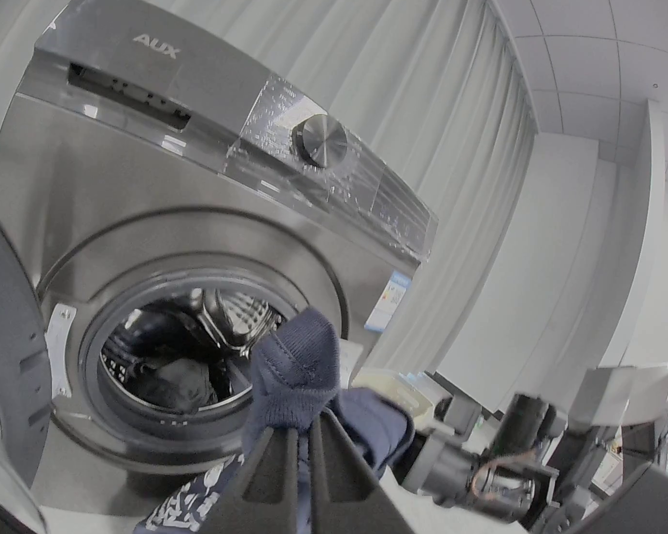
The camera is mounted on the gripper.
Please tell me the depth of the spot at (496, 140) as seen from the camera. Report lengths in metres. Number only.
1.59

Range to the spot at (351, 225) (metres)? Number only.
0.32

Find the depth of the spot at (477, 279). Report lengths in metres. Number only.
2.17

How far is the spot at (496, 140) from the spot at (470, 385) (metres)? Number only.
2.08

